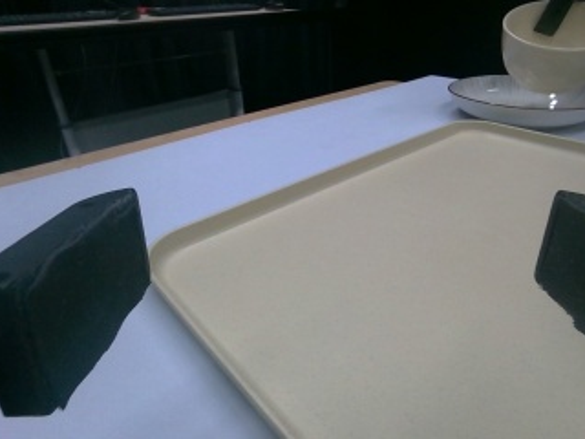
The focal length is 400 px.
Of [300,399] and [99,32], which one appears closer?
[300,399]

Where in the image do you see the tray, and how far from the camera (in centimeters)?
(441,302), 20.1 centimeters

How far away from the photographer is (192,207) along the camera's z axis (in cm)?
31.3

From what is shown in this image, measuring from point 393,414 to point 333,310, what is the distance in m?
0.062

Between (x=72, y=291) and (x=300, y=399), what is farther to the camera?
(x=300, y=399)

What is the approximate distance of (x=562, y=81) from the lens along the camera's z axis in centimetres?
41.2

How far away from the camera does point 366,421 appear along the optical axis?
148mm

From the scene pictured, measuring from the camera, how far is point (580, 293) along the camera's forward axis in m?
0.075

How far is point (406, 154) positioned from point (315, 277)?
201 millimetres

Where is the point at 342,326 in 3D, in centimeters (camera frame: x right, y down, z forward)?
(2.5, 5.2, 19.2)

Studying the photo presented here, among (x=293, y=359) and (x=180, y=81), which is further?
(x=180, y=81)

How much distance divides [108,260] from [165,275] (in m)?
0.165

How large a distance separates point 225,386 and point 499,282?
0.500 ft

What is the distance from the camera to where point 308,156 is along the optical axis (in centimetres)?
39.6

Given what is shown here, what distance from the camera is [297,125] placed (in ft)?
1.591

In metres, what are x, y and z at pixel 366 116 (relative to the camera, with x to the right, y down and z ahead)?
(0.096, -0.133, 0.508)

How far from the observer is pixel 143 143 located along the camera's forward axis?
51.0 cm

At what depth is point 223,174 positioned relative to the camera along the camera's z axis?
1.204 feet
